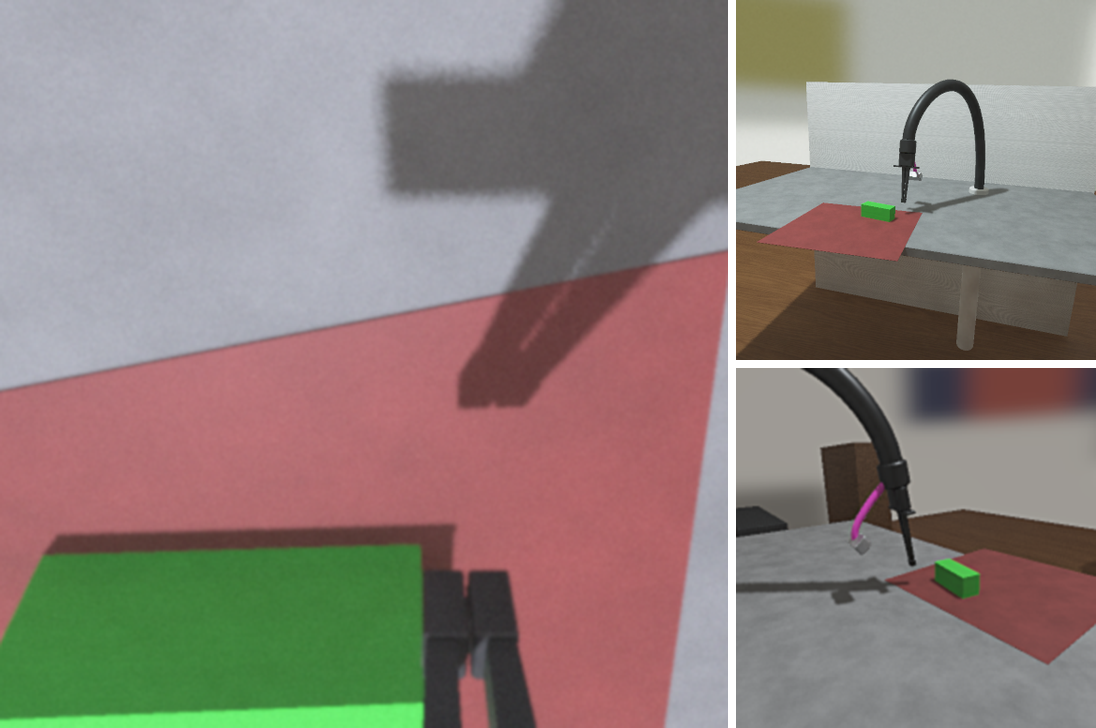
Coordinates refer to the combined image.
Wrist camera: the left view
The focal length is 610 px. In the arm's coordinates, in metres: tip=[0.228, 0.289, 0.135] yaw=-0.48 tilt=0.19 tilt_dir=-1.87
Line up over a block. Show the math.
Block: at (213, 642)
Going straight down, the gripper lands at: (447, 424)
Gap right in the picture ≈ -0.060 m
Gap up in the picture ≈ -0.051 m
Picture right, in the arm's axes = (cos(yaw), sin(yaw)) = (cos(-0.48), sin(-0.48)) = (0.887, -0.462)
Picture up, in the arm's axes = (-sin(yaw), cos(yaw)) = (0.462, 0.887)
Move = gap right × picture right + gap up × picture up = -0.060 × (0.887, -0.462) + (-0.051) × (0.462, 0.887) = (-0.077, -0.018) m
Target = tip + move = (0.228, 0.289) + (-0.077, -0.018) = (0.151, 0.271) m
Distance to move = √((-0.077)² + (-0.018)²) = 0.079 m
Lined up before moving (within 0.02 m)? 0.079 ≥ 0.02, so no
